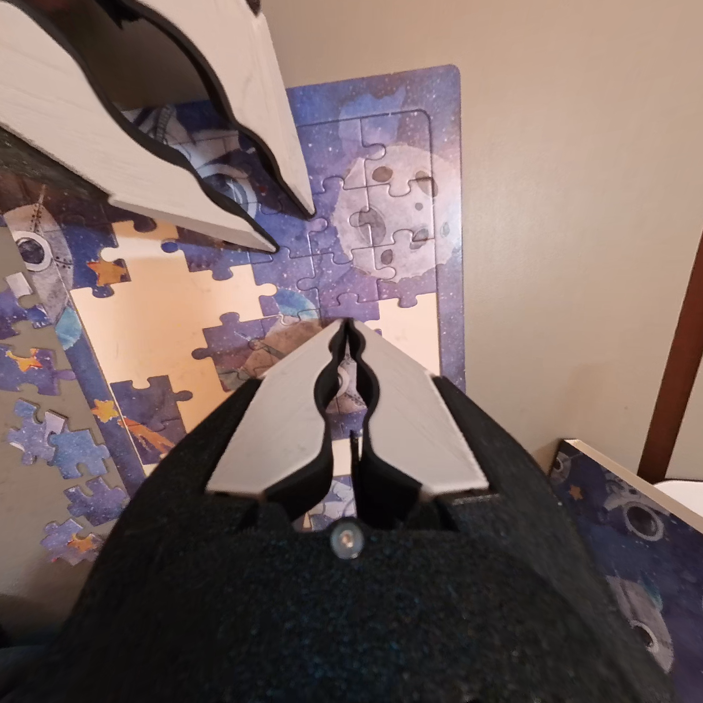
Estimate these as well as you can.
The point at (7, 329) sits 6.1 inches from the camera.
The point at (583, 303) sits 6.4 inches from the camera.
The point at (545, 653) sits 1.6 inches from the camera.
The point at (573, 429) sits 7.3 inches from the camera.
